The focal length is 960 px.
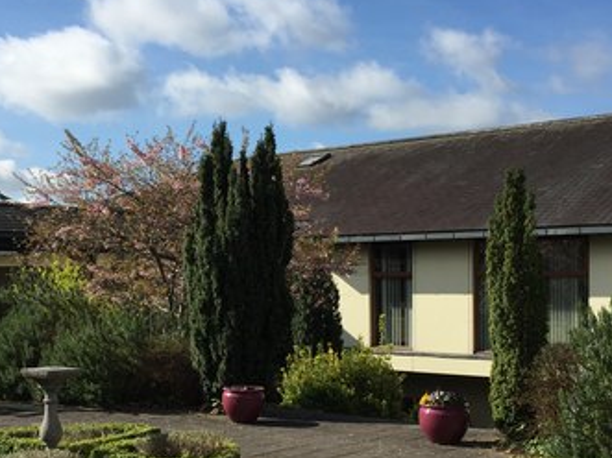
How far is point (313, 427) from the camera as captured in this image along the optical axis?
11106 mm

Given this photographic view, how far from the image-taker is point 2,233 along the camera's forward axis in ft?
59.9

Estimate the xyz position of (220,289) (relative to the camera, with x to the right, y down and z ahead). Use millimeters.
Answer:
(-1116, 788, 12568)

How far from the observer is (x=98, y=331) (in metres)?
13.1

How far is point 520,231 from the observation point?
10312mm

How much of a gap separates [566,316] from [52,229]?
912 centimetres

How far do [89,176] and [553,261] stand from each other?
27.5 ft

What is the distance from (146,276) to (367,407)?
4323mm

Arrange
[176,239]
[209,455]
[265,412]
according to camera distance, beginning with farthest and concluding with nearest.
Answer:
1. [176,239]
2. [265,412]
3. [209,455]

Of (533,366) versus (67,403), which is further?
(67,403)

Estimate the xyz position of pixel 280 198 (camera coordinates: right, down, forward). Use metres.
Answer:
(-0.35, -0.40, 13.04)

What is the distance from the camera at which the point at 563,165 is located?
766 inches

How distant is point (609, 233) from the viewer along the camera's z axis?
1645 centimetres

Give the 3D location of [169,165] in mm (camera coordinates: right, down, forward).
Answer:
(-2154, -1000, 15141)

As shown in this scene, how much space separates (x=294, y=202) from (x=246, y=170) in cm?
327

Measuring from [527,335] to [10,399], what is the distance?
24.8 feet

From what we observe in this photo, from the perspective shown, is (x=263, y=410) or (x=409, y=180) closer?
(x=263, y=410)

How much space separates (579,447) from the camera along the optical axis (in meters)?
8.68

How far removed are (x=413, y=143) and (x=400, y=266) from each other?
5.43m

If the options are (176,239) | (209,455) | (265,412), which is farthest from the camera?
(176,239)

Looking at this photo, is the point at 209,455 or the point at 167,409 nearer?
the point at 209,455

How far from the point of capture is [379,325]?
19421mm

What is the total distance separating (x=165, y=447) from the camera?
7.73 metres
